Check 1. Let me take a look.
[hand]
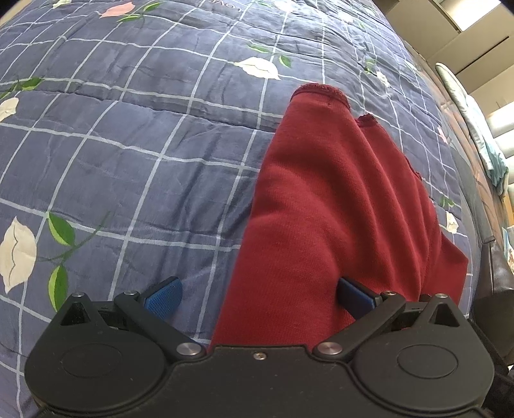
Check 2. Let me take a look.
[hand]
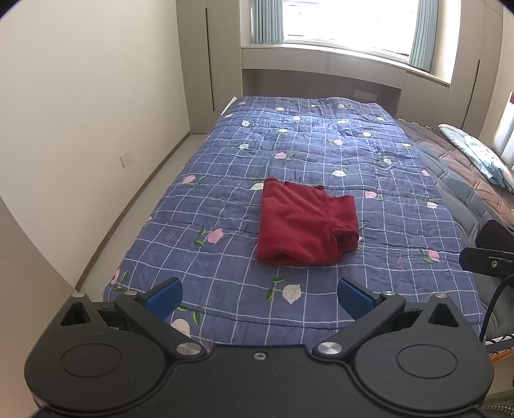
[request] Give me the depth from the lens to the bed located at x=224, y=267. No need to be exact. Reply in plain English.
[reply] Approximately 54 centimeters.
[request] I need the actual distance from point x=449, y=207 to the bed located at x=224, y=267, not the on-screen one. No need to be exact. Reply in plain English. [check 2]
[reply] That's roughly 86 centimeters.
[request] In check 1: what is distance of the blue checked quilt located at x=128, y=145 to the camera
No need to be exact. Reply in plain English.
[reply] The blue checked quilt located at x=128, y=145 sits about 16 centimeters away.
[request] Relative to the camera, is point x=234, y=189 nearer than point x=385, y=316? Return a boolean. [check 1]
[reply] False
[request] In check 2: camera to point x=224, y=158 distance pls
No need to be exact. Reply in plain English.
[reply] I'd say 88 centimeters.
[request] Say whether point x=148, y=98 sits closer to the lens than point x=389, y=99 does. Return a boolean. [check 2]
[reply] True
